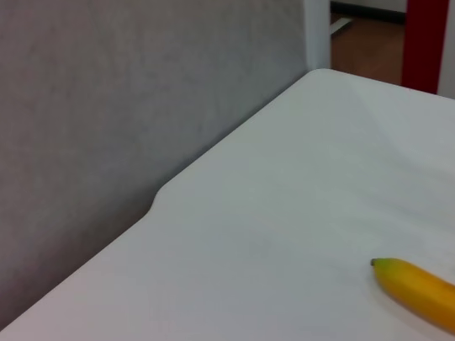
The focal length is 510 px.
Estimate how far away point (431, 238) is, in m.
0.582
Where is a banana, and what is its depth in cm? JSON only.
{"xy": [451, 305], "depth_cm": 48.1}
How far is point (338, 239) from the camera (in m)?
0.603
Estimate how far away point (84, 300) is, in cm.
59.0
